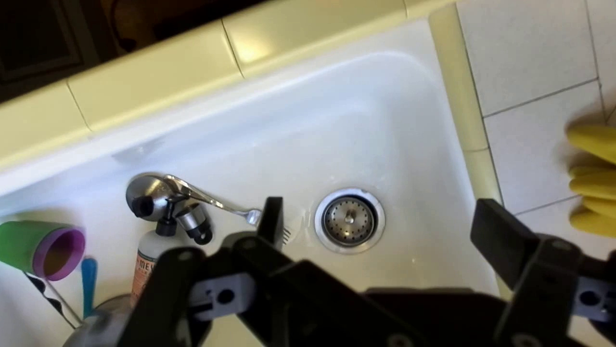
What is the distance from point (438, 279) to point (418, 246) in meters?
0.057

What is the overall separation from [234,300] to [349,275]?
18.53 inches

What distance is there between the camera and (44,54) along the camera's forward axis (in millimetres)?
1326

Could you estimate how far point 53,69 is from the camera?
1.339 metres

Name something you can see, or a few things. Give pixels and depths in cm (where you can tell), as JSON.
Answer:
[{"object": "green cup", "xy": [58, 251], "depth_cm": 53.3}, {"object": "bottle", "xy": [140, 277]}]

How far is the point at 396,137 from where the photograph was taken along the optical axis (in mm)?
498

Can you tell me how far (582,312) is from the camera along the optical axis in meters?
0.114

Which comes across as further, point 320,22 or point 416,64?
point 416,64

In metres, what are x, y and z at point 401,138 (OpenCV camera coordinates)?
(0.126, -0.051, 0.491)

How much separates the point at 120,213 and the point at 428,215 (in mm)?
465

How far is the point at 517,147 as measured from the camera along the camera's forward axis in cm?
33.2

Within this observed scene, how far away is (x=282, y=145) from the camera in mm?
512

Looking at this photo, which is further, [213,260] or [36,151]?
[36,151]

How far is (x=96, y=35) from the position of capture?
1.290m

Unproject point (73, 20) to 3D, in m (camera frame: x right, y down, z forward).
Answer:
(-0.863, -0.563, 1.285)

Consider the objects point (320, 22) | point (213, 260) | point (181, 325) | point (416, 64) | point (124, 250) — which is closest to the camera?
point (181, 325)

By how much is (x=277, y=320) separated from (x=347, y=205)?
0.440 m

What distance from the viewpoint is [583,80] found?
0.317 metres
